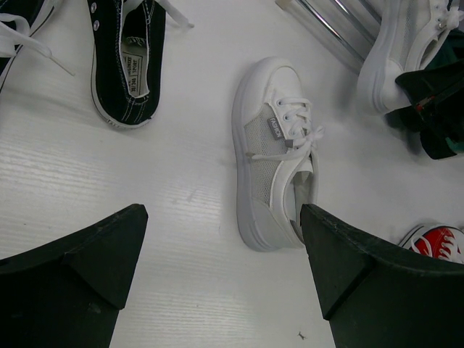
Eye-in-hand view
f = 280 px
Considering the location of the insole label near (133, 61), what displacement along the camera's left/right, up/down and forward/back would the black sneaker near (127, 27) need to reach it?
Right: 0.008 m, down: 0.035 m and back: 0.008 m

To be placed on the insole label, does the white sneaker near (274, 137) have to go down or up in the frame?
Up

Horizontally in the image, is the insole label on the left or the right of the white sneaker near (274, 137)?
Left

